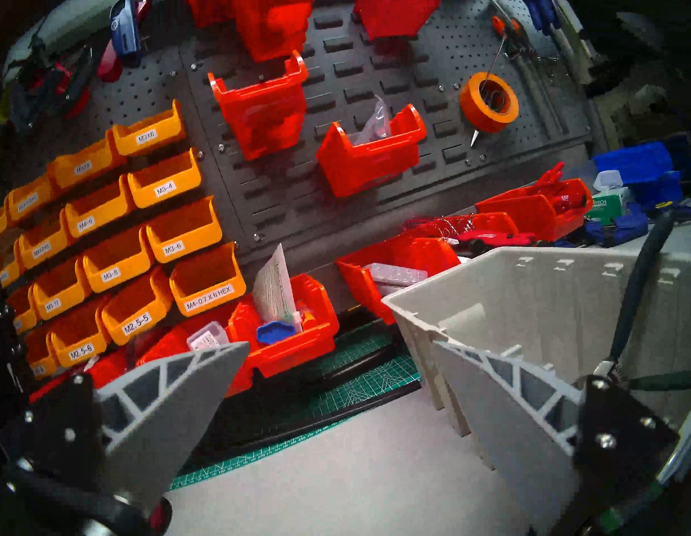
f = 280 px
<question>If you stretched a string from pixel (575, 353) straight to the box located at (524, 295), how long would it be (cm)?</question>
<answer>7.2</answer>
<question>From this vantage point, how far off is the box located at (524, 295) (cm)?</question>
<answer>26.0</answer>
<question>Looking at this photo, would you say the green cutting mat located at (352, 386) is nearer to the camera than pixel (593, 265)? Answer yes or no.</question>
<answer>no</answer>
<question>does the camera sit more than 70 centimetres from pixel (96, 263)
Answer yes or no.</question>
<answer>no</answer>
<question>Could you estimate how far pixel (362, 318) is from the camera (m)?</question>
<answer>0.526</answer>
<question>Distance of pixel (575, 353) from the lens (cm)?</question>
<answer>21.0</answer>
